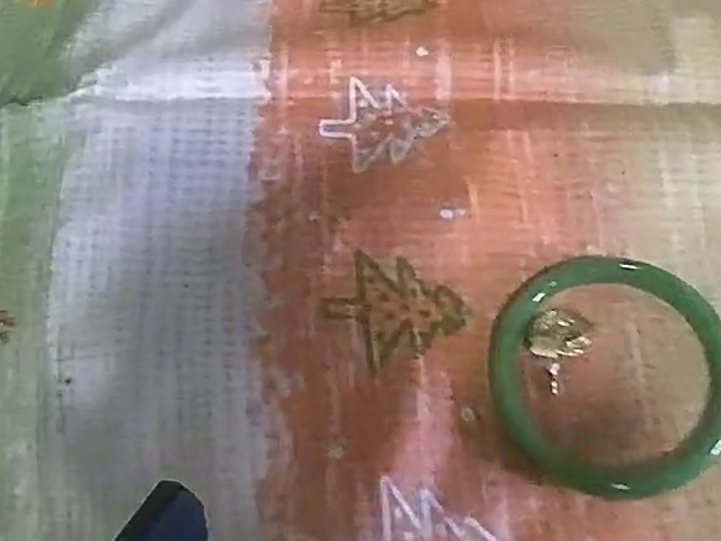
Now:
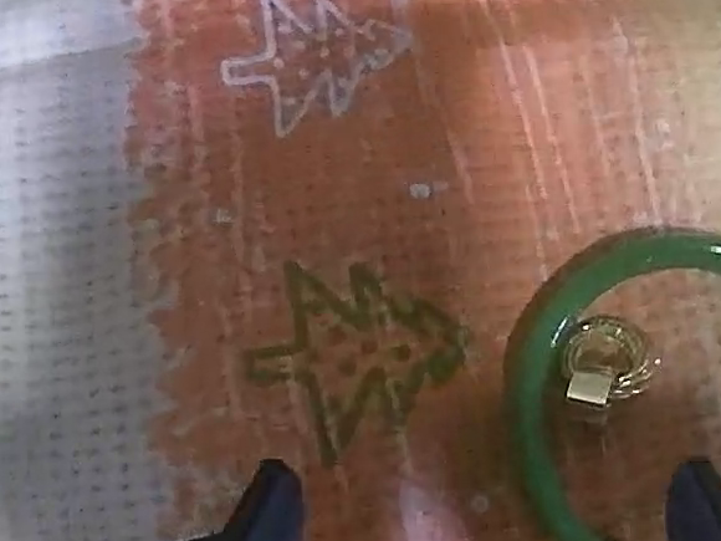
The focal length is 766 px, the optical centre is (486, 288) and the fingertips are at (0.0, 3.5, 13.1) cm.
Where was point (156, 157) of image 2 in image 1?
[269, 175]
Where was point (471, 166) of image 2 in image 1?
[481, 202]
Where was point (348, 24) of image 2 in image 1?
[406, 106]
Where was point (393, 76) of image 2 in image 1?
[434, 142]
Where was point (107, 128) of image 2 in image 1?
[237, 151]
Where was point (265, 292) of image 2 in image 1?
[339, 265]
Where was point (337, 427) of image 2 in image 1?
[379, 351]
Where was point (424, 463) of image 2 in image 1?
[434, 381]
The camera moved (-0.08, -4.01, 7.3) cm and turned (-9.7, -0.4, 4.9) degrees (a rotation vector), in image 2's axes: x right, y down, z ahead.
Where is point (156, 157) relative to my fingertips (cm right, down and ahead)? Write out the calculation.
In image 1: (269, 175)
Lens distortion: large, but it mostly cancels out here
Without the rotation = (269, 175) rotated by (9.7, 0.4, -4.9) degrees = (252, 58)
Parallax in y = 58 - 157 = -99 px
Pixels from centre = 58 - 288 = -230 px
Depth = (focal length * move down - pixels from centre * move ahead) / parallax = (766 * (-4.01) - (-230) * 7.3) / (-99) = (-3071.66 - (-1679)) / (-99) = -1392.66 / (-99) = 14.1 cm
Right of the camera ≈ -6.5 cm
Down from the camera ≈ -2.6 cm
Offset = (right, down, depth) - fingertips = (-6.5, -2.6, 14.1) - (0.0, 3.5, 13.1) = (-6.5, -6.1, 1.0) cm
Between the fingers? no
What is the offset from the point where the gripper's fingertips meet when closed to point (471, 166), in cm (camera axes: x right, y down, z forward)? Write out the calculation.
In image 1: (481, 202)
Lens distortion: small
Without the rotation = (481, 202) rotated by (9.7, 0.4, -4.9) degrees = (473, 68)
Parallax in y = 68 - 166 = -98 px
Pixels from centre = 68 - 288 = -220 px
Depth = (focal length * move down - pixels from centre * move ahead) / parallax = (766 * (-4.01) - (-220) * 7.3) / (-98) = (-3071.66 - (-1606)) / (-98) = -1465.66 / (-98) = 15.0 cm
Right of the camera = (x - centre x) * depth / focal length = (471 - 486) * 15.0 / 766 = -0.3 cm
Down from the camera = (y - centre y) * depth / focal length = (166 - 288) * 15.0 / 766 = -2.4 cm
Offset = (right, down, depth) - fingertips = (-0.3, -2.4, 15.0) - (0.0, 3.5, 13.1) = (-0.3, -5.9, 1.9) cm
Between the fingers? no
